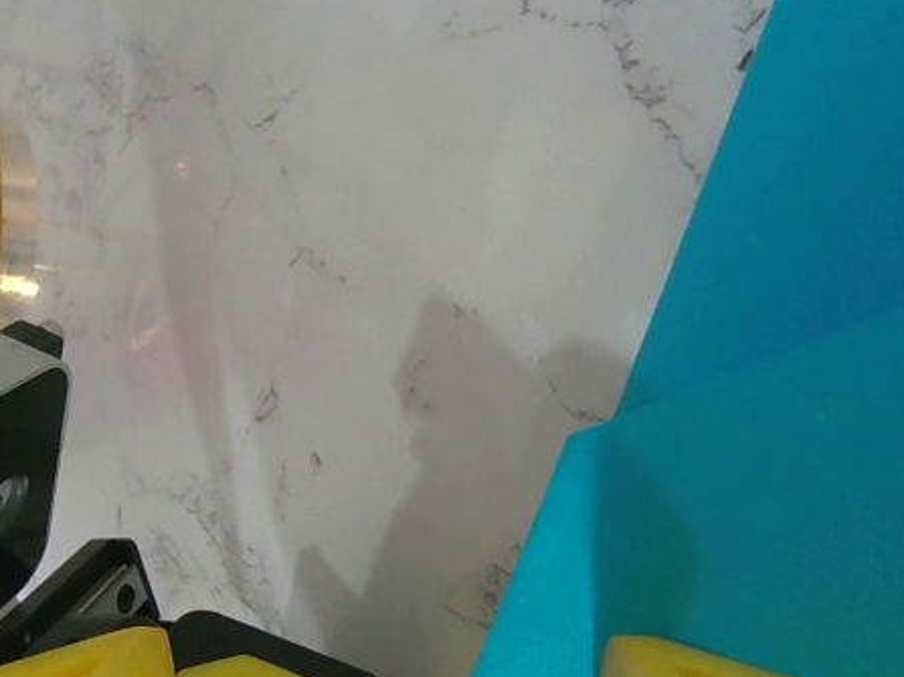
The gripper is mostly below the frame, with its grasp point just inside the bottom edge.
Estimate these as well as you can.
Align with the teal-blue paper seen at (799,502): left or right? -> right
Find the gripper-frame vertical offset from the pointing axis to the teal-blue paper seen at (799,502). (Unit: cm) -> 2.7 centimeters up
